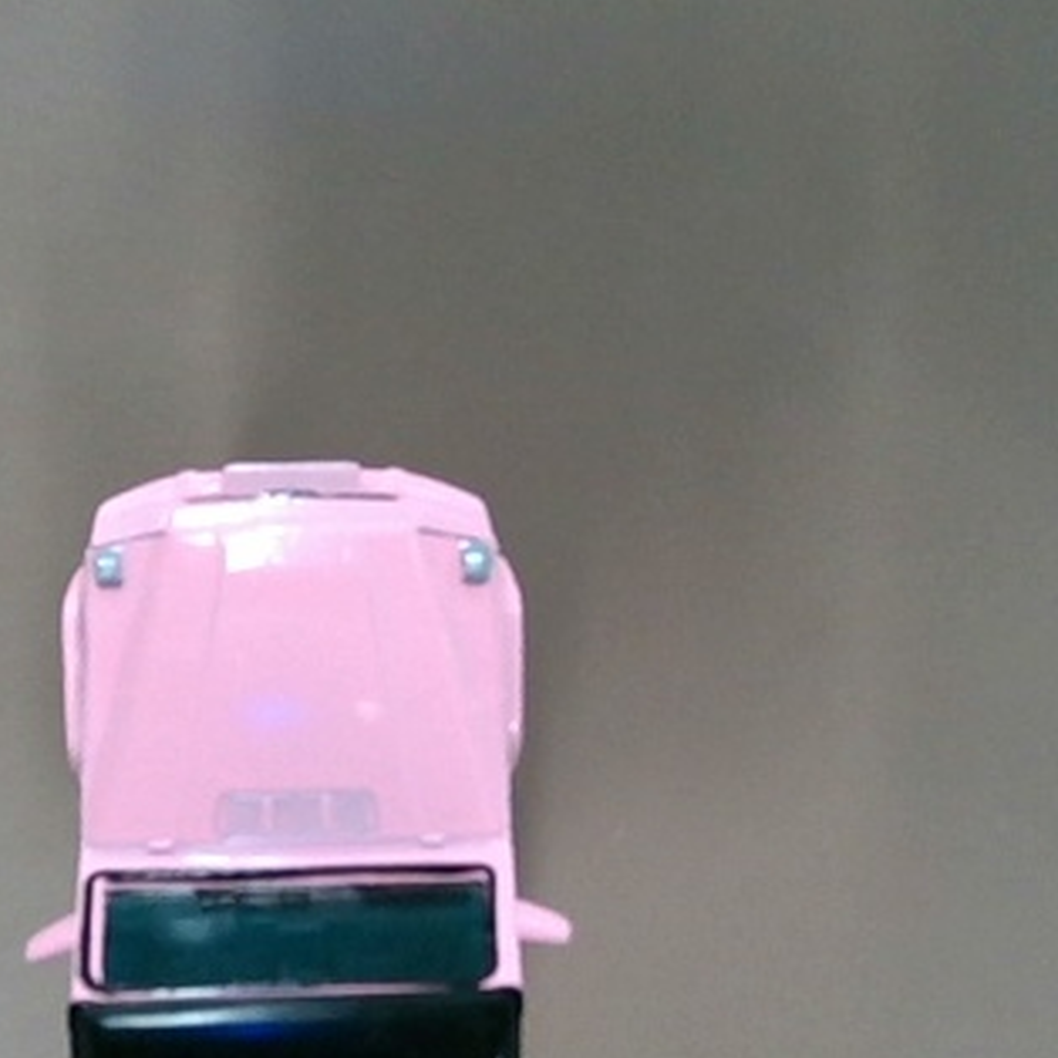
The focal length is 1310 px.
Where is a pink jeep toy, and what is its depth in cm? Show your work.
Location: (291, 635)
Edge pixels: (68, 735), (519, 720)
Size in the image = sqrt((519 - 68)^2 + (735 - 720)^2) = 451 px
Physical size: about 4.9 cm
Distance = focal length * physical size / size in the image = 1310 * 4.9 / 451 = 14.2 cm
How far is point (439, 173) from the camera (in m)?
0.226
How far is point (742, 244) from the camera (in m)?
0.236
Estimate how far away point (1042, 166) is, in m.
0.243
